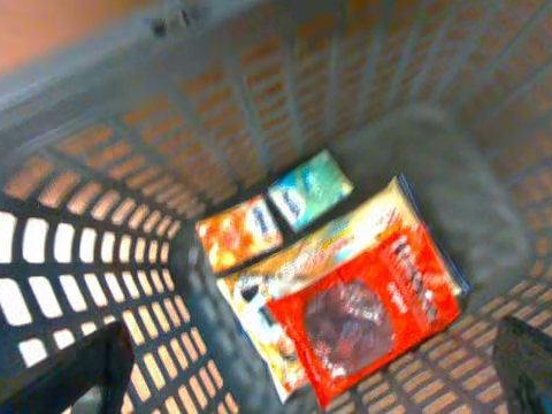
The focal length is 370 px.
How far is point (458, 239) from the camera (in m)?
0.41
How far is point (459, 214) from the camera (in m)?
0.42
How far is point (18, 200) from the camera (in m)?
0.20
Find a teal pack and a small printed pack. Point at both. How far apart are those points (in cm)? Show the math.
Teal pack: at (316, 185), depth ~ 38.5 cm
Small printed pack: at (380, 304), depth ~ 35.3 cm
Difference in the image plane ~ 12.8 cm
Depth difference = 38.5 - 35.3 = 3.2 cm
Distance = sqrt(difference in the image plane**2 + depth difference**2) = sqrt(12.8**2 + 3.2**2) = 13.2 cm
